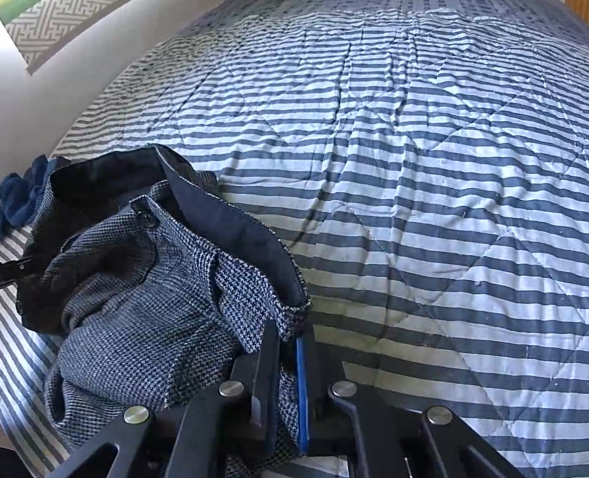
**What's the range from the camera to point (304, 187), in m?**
Approx. 0.27 m

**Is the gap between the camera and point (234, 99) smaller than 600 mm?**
Yep

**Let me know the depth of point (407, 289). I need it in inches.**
Approx. 8 in

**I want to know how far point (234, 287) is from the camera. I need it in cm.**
Approx. 15 cm

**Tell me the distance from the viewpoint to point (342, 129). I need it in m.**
Approx. 0.30 m

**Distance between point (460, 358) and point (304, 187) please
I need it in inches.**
Approx. 7 in

